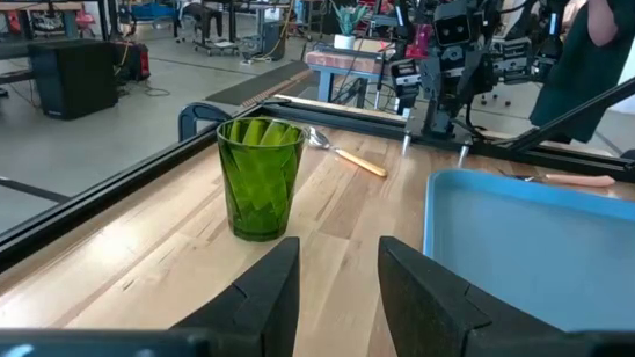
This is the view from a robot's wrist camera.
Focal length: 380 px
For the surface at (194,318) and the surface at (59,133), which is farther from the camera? surface at (59,133)
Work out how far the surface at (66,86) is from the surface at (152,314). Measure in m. 3.382
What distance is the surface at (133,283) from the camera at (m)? 0.327
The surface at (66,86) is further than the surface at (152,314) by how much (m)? 2.675
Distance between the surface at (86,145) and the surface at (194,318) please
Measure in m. 3.099
